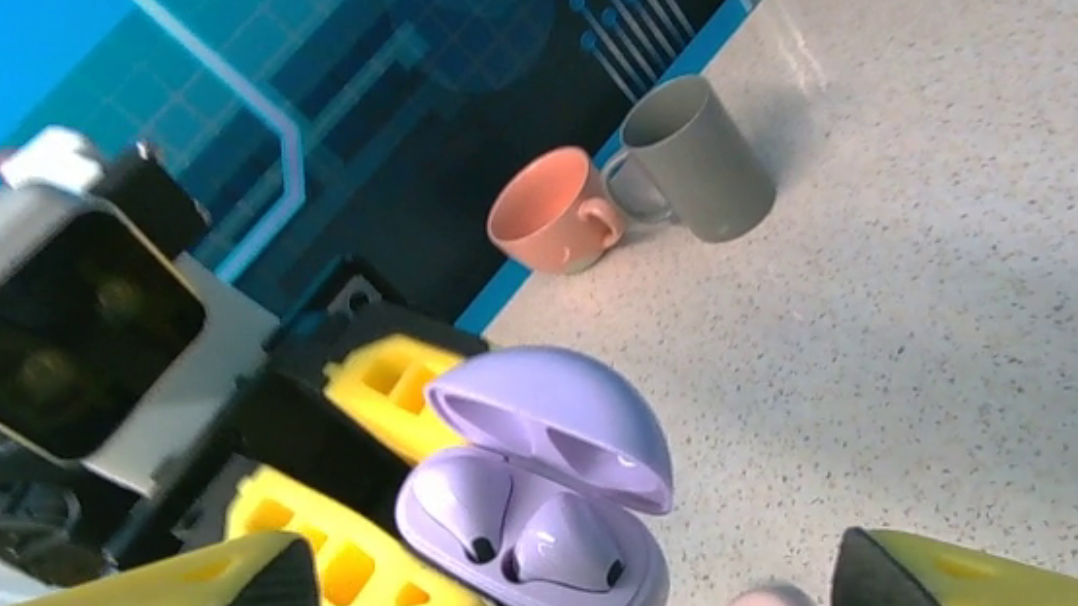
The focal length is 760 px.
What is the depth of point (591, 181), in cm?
67.0
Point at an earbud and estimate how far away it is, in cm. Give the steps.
Location: (564, 548)
Edge pixels: (520, 535), (619, 547)
Apparent span = sqrt((619 - 520)^2 + (547 - 535)^2) = 100 px
Real span: about 1.5 cm
Depth = focal length * real span / apparent span = 760 * 1.5 / 100 = 11.4 cm
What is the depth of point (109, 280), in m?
0.146
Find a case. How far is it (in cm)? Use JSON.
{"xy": [546, 412], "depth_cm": 11.7}
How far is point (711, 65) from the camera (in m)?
0.818
